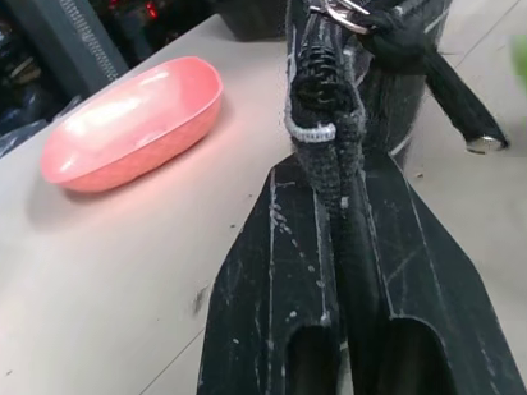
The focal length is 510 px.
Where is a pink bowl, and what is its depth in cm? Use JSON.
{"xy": [156, 114], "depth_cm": 42.7}
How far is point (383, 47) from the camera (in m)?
0.097
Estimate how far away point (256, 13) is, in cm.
47.4
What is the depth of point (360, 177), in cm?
7.4
